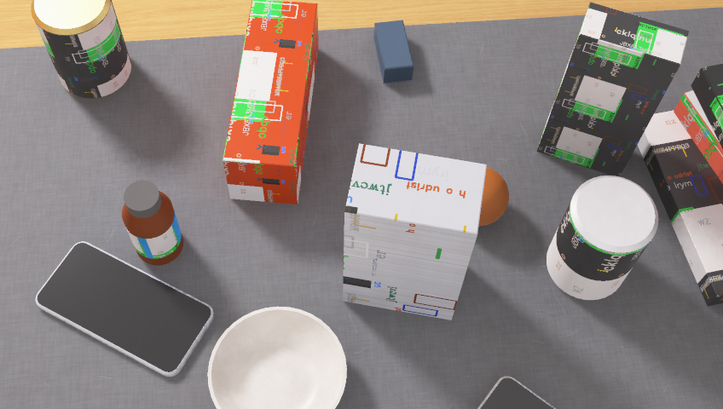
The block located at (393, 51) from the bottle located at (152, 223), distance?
It comes to 31.8 cm.

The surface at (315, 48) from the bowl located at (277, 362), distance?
It comes to 33.1 cm.

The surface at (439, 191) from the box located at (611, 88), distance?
It comes to 21.3 cm.

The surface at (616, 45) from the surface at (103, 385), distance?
It comes to 52.5 cm.

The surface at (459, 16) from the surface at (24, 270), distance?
It comes to 131.5 cm.

